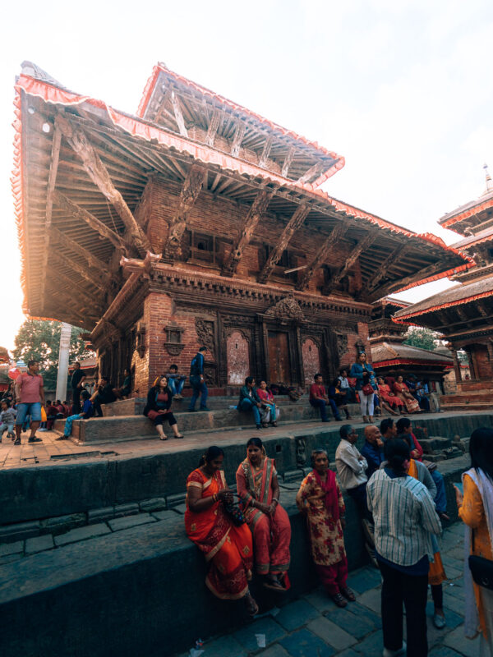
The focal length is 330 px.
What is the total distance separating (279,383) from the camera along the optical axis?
1077cm

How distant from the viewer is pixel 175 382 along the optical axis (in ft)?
27.4

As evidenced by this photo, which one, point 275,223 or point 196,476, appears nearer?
point 196,476

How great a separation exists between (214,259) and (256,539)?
8.46m

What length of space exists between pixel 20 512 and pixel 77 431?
10.2 feet

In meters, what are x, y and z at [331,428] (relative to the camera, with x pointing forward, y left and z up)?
(6.30, -1.63, -1.91)

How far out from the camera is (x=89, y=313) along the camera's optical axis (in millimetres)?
15836

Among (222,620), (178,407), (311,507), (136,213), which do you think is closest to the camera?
(222,620)

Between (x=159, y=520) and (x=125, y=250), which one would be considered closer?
(x=159, y=520)

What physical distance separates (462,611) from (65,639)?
3.28 m

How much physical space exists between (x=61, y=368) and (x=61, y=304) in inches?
317

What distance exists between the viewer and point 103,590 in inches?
88.7

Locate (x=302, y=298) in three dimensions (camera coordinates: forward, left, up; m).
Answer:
(11.77, -2.01, 1.07)

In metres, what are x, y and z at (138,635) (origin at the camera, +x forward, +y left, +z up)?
(2.35, 0.77, -2.19)

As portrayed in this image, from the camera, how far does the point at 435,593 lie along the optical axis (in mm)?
2953

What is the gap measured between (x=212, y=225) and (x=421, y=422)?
26.3ft

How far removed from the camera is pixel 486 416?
30.2 feet

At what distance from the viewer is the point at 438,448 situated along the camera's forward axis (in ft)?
22.7

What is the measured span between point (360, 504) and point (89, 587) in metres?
3.06

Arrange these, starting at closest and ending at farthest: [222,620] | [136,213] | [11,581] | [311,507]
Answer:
[11,581] < [222,620] < [311,507] < [136,213]

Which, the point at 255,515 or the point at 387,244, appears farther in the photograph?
the point at 387,244

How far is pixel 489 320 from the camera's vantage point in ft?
48.5

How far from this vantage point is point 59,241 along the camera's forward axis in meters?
11.0
